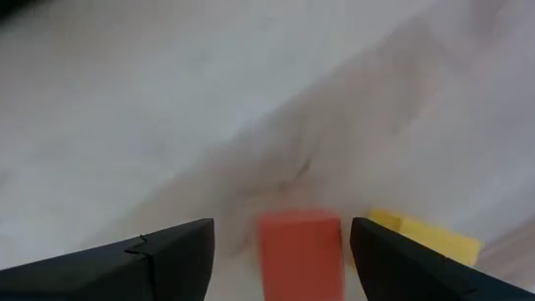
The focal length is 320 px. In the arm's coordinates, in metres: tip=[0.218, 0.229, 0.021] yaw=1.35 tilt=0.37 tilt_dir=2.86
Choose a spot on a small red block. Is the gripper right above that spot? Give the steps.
Small red block: at (300, 258)
Where the gripper would land: (283, 233)
Gap right in the picture ≈ 0.006 m
Gap up in the picture ≈ -0.010 m
Picture right, in the arm's axes = (cos(yaw), sin(yaw)) = (cos(1.35), sin(1.35)) = (0.219, 0.976)
Picture up, in the arm's axes = (-sin(yaw), cos(yaw)) = (-0.976, 0.219)
Move = gap right × picture right + gap up × picture up = 0.006 × (0.219, 0.976) + (-0.010) × (-0.976, 0.219) = (0.011, 0.004) m
Goal = tip + move = (0.218, 0.229) + (0.011, 0.004) = (0.229, 0.233) m
Distance to move = √(0.011² + 0.004²) = 0.012 m
Lined up (within 0.02 m)? 0.012 < 0.02, so yes
